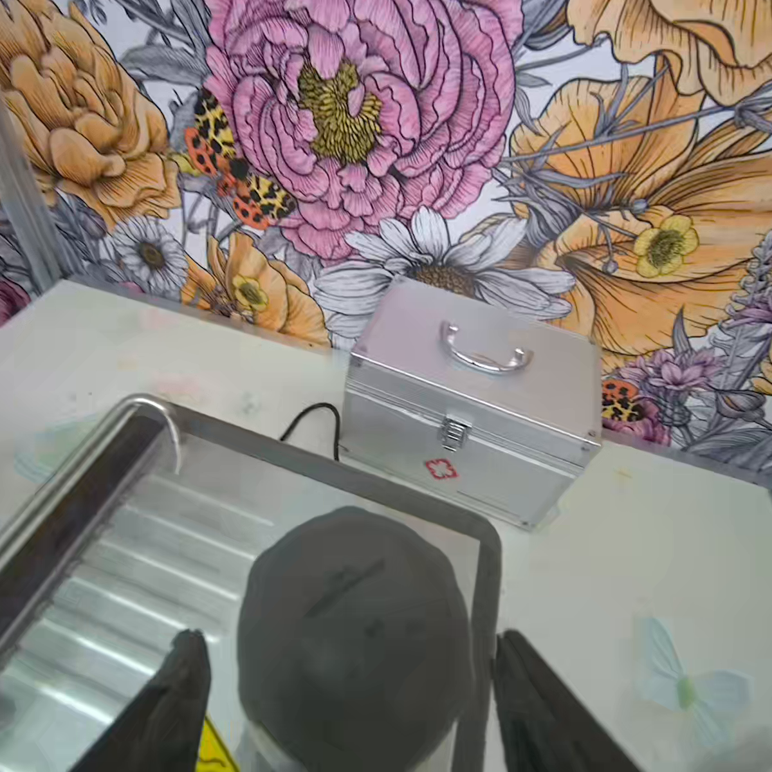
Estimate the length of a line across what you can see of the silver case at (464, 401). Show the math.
Real size ~ 25.4 cm
Opposite edges: (350, 363), (599, 447)
Apparent size = sqrt((599 - 350)**2 + (447 - 363)**2) = 263 px
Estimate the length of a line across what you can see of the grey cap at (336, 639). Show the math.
Real size ~ 7.0 cm
Opposite edges: (238, 639), (469, 639)
Apparent size = 469 - 238 = 231 px
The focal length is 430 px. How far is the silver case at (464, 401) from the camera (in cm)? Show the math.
Distance from the camera = focal length * real size / apparent size = 430 * 25.4 / 263 = 41.5 cm
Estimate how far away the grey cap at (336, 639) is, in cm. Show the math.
Distance from the camera = focal length * real size / apparent size = 430 * 7.0 / 231 = 13.0 cm
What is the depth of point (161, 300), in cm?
72.5
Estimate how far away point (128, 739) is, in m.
0.065
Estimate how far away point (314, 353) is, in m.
0.675
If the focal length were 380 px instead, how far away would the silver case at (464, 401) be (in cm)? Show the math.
Distance from the camera = focal length * real size / apparent size = 380 * 25.4 / 263 = 36.7 cm
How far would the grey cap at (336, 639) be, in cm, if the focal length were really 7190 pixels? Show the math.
Distance from the camera = focal length * real size / apparent size = 7190 * 7.0 / 231 = 217.9 cm
